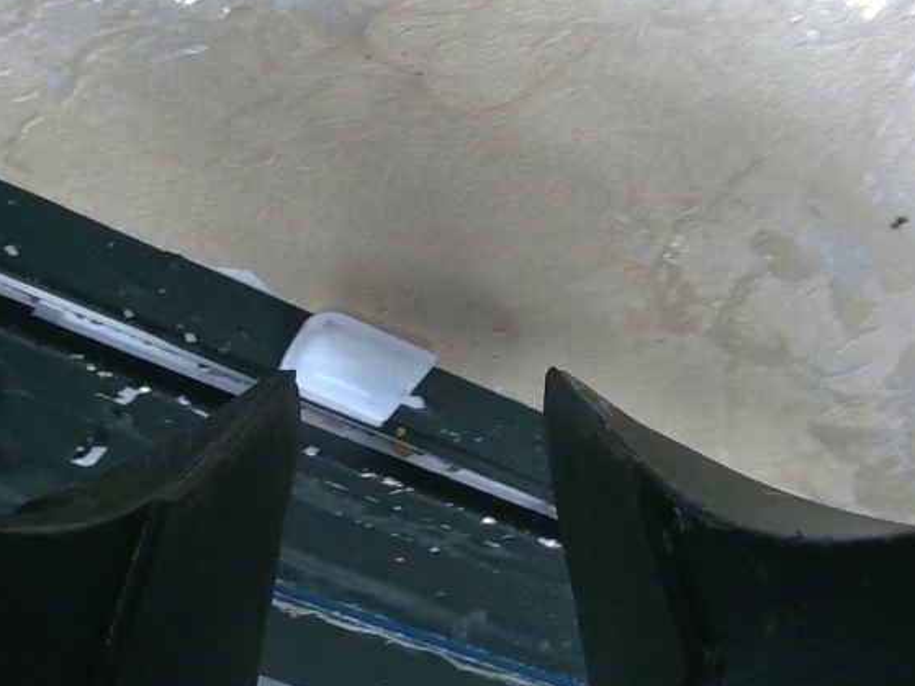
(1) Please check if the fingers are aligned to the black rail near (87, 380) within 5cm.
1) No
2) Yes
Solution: 1
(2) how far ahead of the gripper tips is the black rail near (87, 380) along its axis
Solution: 1.5cm
